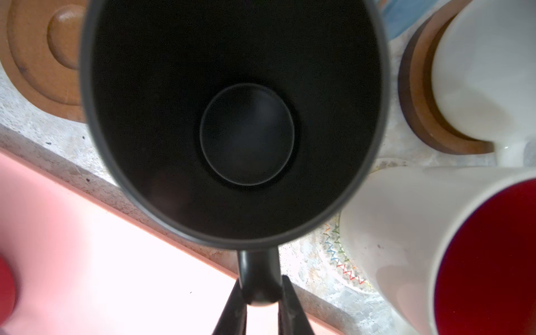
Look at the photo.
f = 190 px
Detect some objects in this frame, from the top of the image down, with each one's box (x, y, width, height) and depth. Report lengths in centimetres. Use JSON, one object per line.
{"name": "round wooden coaster", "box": [398, 0, 96, 155], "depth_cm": 14.1}
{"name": "stitched fabric coaster", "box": [317, 158, 97, 134], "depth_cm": 15.5}
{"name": "white cup", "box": [340, 167, 196, 168], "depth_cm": 8.8}

